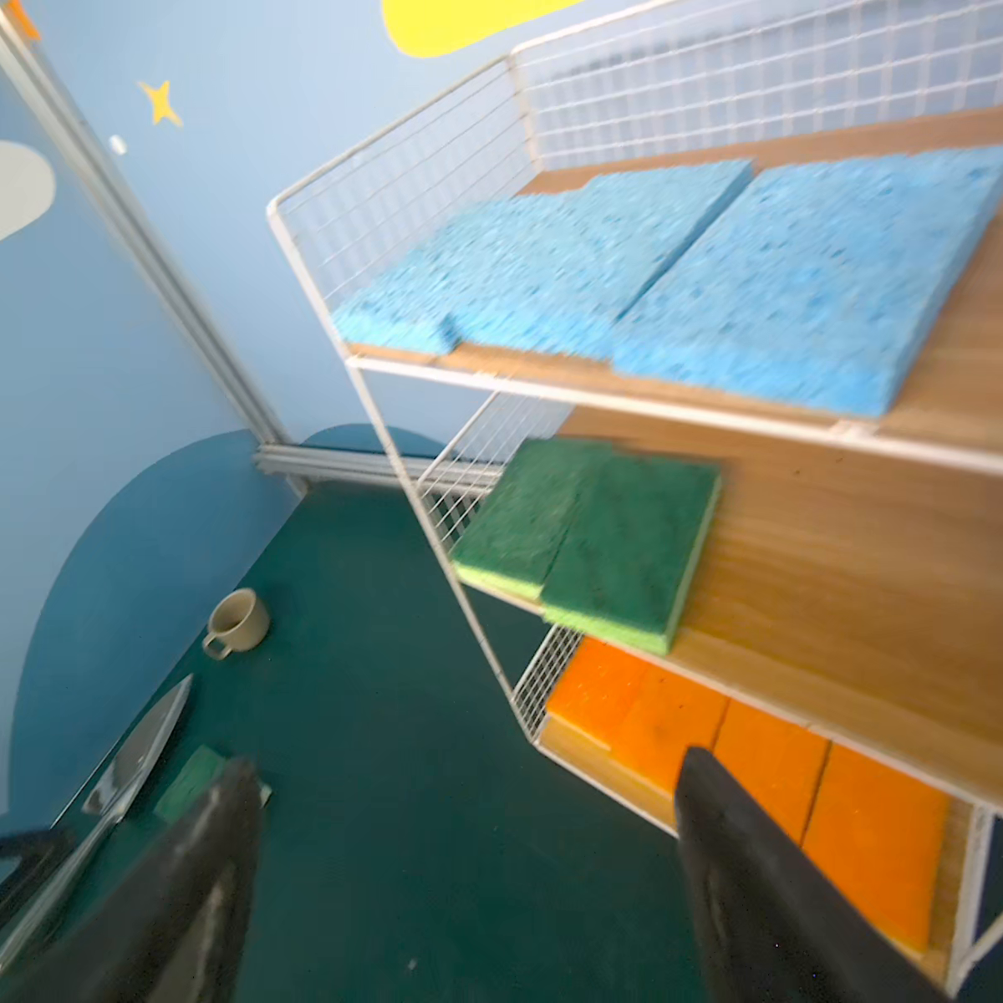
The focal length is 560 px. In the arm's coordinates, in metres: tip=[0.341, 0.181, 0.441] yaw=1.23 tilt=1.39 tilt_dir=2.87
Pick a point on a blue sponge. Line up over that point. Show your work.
Blue sponge: pixel (794, 311)
Spot straight below the gripper: (460, 802)
Gap right in the image ≈ 0.101 m
Gap up in the image ≈ 0.107 m
Image right, in the arm's axes = (cos(yaw), sin(yaw)) = (cos(1.23), sin(1.23)) = (0.334, 0.942)
Image up, in the arm's axes = (-sin(yaw), cos(yaw)) = (-0.942, 0.334)
Move = gap right × image right + gap up × image up = 0.101 × (0.334, 0.942) + 0.107 × (-0.942, 0.334) = (-0.067, 0.131) m
New position = tip + move = (0.341, 0.181) + (-0.067, 0.131) = (0.274, 0.312) m
Length of the move = √((-0.067)² + 0.131²) = 0.147 m
Already lined up (within 0.02 m)? 0.147 ≥ 0.02, so no
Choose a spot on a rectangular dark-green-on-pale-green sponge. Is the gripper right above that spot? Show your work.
Rectangular dark-green-on-pale-green sponge: pixel (504, 552)
Spot straight below the gripper: (460, 802)
Gap right in the image ≈ -0.026 m (measured parallel to the ground, though from here the point appears right of the landing spot)
Gap up in the image ≈ 0.218 m
Image right, in the arm's axes = (cos(yaw), sin(yaw)) = (cos(1.23), sin(1.23)) = (0.334, 0.942)
Image up, in the arm's axes = (-sin(yaw), cos(yaw)) = (-0.942, 0.334)
Move = gap right × image right + gap up × image up = -0.026 × (0.334, 0.942) + 0.218 × (-0.942, 0.334) = (-0.214, 0.048) m
New position = tip + move = (0.341, 0.181) + (-0.214, 0.048) = (0.127, 0.229) m
Length of the move = √((-0.214)² + 0.048²) = 0.219 m
Lined up (within 0.02 m)? 0.219 ≥ 0.02, so no
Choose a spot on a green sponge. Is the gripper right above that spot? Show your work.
Green sponge: pixel (615, 590)
Spot straight below the gripper: (460, 802)
Gap right in the image ≈ 0.036 m
Gap up in the image ≈ 0.169 m
Image right, in the arm's axes = (cos(yaw), sin(yaw)) = (cos(1.23), sin(1.23)) = (0.334, 0.942)
Image up, in the arm's axes = (-sin(yaw), cos(yaw)) = (-0.942, 0.334)
Move = gap right × image right + gap up × image up = 0.036 × (0.334, 0.942) + 0.169 × (-0.942, 0.334) = (-0.147, 0.090) m
New position = tip + move = (0.341, 0.181) + (-0.147, 0.090) = (0.194, 0.271) m
Length of the move = √((-0.147)² + 0.090²) = 0.172 m
Lined up (within 0.02 m)? 0.172 ≥ 0.02, so no
